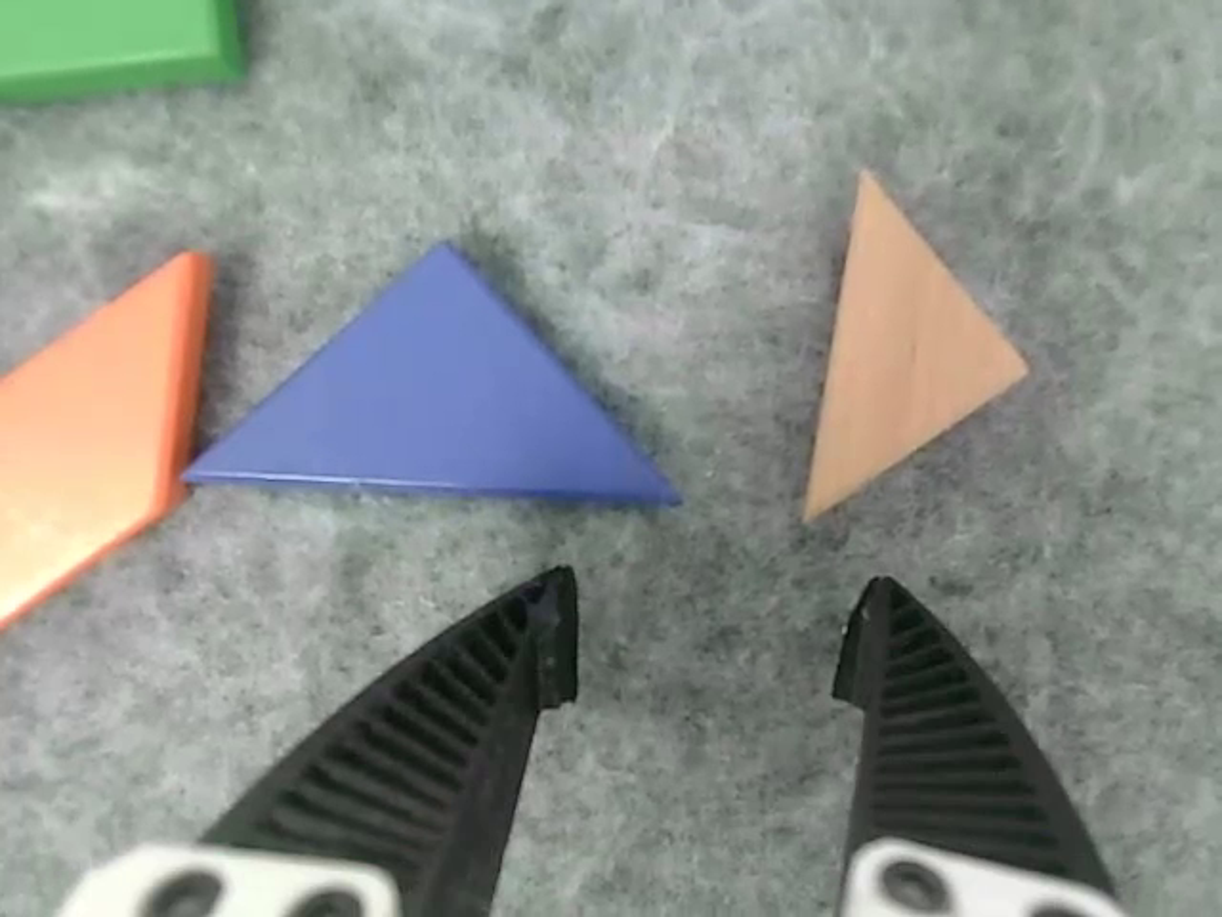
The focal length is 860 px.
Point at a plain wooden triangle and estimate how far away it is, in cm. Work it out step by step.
Location: (909, 354)
Edge pixels: (831, 344), (1022, 377)
Span in pixels = sqrt((1022 - 831)^2 + (377 - 344)^2) = 194 px
Real span ≈ 2.5 cm
Distance from the camera = focal length * real span / span in pixels = 860 * 2.5 / 194 = 11.1 cm
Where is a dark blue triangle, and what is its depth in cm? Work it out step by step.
Location: (430, 390)
Edge pixels: (431, 492), (443, 244)
Span in pixels = sqrt((443 - 431)^2 + (492 - 244)^2) = 248 px
Real span ≈ 3.3 cm
Distance from the camera = focal length * real span / span in pixels = 860 * 3.3 / 248 = 11.4 cm
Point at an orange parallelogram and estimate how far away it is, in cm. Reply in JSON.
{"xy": [88, 440], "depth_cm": 11.3}
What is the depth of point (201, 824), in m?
0.125
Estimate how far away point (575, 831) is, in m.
0.127
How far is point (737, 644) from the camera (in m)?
0.126
